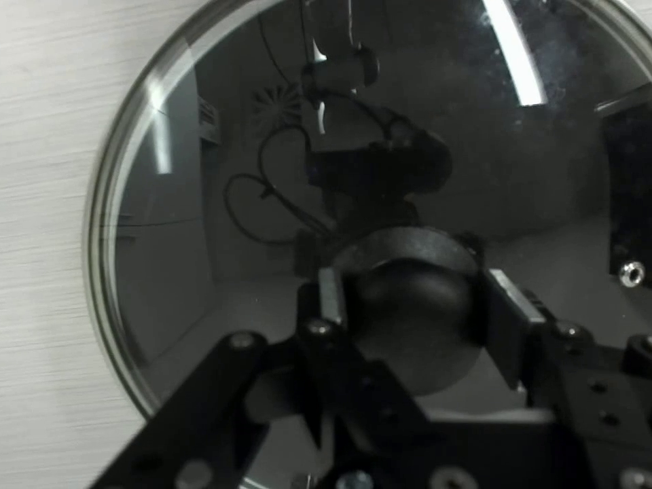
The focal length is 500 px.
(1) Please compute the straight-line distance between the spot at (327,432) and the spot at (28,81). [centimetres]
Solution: 30 cm
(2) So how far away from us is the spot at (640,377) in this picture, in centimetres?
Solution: 12 cm
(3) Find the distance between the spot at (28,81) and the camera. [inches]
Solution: 12 in
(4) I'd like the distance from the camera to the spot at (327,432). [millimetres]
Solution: 107 mm
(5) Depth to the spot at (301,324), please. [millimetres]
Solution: 126 mm
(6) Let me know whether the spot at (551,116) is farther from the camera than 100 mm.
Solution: Yes
